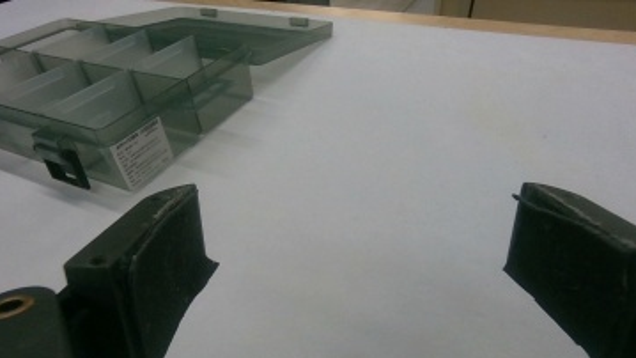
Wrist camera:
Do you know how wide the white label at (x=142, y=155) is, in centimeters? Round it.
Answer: 3cm
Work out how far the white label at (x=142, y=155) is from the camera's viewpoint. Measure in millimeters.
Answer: 212mm
